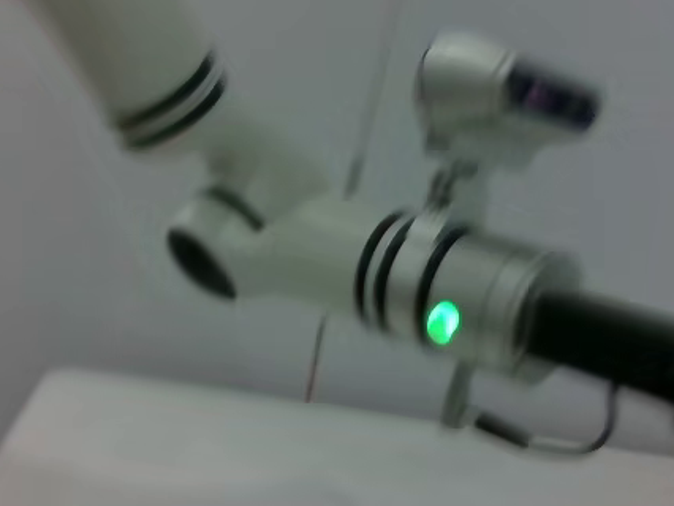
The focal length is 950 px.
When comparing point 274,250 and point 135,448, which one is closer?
point 274,250

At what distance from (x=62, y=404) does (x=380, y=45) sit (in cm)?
34.6

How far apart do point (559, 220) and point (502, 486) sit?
0.689ft

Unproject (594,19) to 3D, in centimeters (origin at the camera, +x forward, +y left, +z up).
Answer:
(70.9, -18.8, 17.0)

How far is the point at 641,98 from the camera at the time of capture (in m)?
0.726

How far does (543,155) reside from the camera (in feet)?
2.405

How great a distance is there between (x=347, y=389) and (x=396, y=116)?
0.225m

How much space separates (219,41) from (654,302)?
39.5 centimetres

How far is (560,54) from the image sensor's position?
714mm

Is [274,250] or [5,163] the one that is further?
[5,163]

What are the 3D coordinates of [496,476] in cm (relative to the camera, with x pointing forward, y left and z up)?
(69.5, -11.6, -16.3)

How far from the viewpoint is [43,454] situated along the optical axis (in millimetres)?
602

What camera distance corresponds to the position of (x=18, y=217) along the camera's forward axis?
0.733m

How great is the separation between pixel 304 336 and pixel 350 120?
0.574ft

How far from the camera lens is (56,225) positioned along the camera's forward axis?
2.413 feet

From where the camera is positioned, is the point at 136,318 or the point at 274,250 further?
the point at 136,318

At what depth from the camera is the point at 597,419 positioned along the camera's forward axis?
78.6 cm

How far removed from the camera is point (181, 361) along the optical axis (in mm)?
766

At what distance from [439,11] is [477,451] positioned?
330 mm

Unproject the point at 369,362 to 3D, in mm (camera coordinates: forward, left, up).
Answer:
(772, -26, -89)

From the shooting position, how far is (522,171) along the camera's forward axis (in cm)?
73.6
